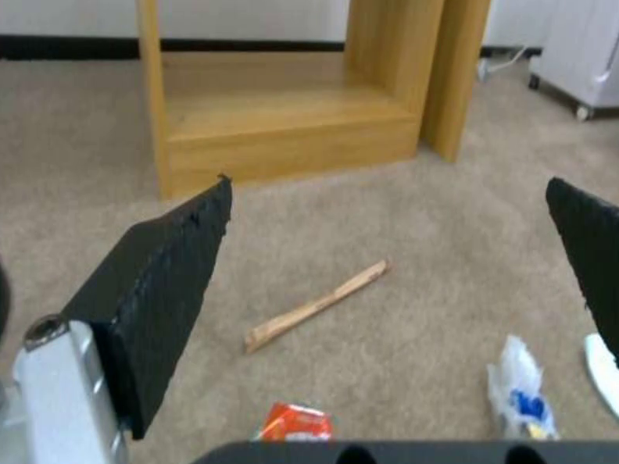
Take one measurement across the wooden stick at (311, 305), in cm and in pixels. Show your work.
True span ≈ 25.9 cm
Edges: (246, 344), (388, 261)
Span in the image = √((388 − 246)² + (344 − 261)²) = 164 px
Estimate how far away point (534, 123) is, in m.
1.350
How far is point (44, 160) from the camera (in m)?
0.708
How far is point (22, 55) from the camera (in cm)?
99.7
